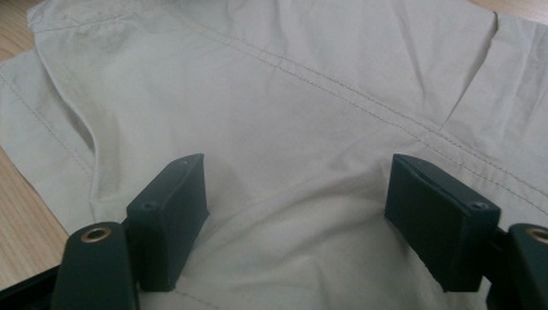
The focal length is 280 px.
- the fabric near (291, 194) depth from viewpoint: 10 cm.
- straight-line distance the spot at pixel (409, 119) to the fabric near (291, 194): 6 cm.
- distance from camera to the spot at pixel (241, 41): 15 cm.
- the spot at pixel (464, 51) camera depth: 14 cm.
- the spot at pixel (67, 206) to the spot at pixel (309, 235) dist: 9 cm.
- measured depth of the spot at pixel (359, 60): 14 cm.
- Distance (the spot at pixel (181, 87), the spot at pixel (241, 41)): 4 cm.
